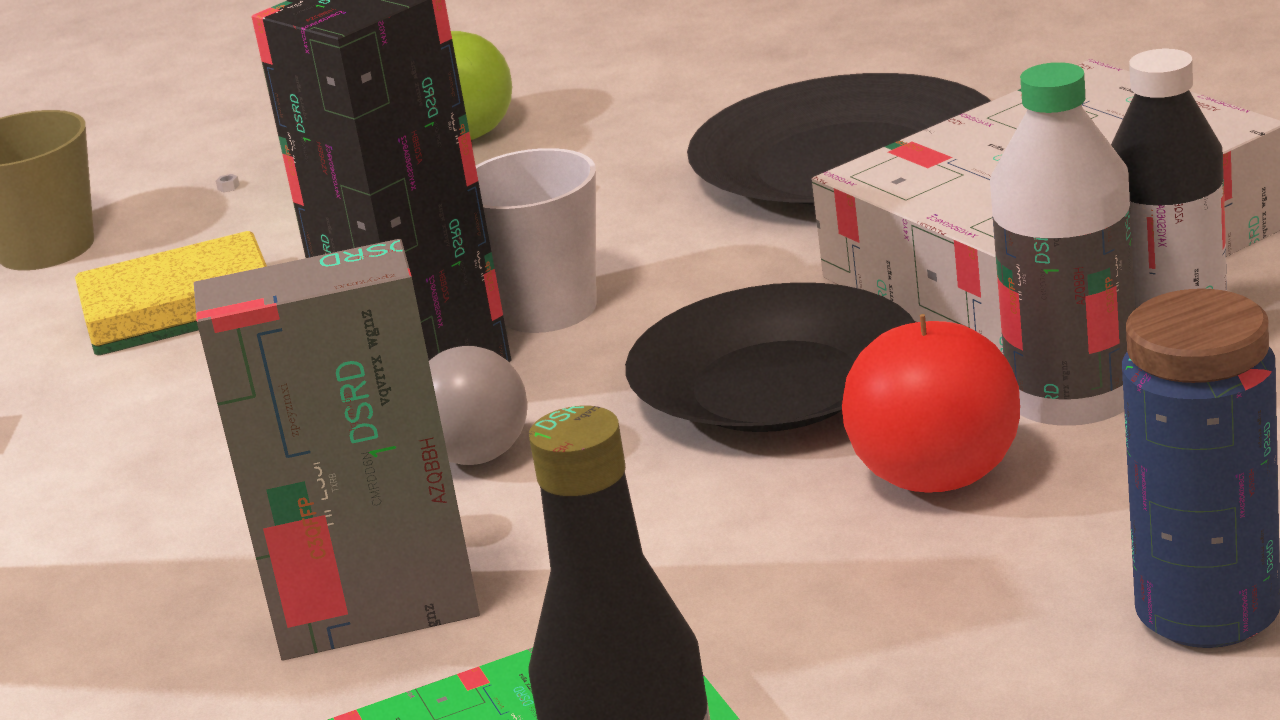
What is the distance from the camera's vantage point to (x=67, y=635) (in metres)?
1.19

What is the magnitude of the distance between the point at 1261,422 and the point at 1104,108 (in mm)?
436

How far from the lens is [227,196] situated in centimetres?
163.3

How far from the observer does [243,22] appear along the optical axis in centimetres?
193.3

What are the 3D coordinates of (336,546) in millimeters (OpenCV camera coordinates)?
(-137, 84, 1122)

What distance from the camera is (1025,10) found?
1.73 m

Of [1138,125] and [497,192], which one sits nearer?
[1138,125]

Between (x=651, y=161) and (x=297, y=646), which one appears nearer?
(x=297, y=646)

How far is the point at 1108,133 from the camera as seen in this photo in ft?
4.52

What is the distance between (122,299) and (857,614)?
0.55m

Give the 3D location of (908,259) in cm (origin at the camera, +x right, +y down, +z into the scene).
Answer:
(14.3, -5.4, 133.1)

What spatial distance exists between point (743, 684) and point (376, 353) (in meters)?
0.21

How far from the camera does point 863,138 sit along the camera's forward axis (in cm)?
156.3

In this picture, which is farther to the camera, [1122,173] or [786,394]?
[786,394]

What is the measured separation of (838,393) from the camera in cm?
128.3

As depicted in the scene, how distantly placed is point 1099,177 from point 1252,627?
0.791 feet

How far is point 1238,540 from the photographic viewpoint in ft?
3.36
